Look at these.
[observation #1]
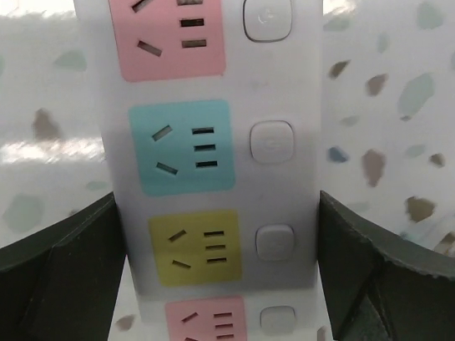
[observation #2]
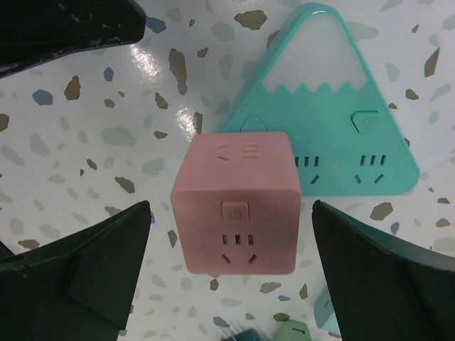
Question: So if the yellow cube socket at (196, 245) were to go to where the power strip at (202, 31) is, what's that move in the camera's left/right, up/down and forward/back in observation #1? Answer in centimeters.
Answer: right by 0.5 centimetres, up by 7.0 centimetres, back by 2.3 centimetres

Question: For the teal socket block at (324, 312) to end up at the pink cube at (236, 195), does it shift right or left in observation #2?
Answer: left

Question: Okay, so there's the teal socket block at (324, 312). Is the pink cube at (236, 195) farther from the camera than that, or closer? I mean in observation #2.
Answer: closer

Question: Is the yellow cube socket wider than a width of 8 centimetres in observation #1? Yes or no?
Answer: no

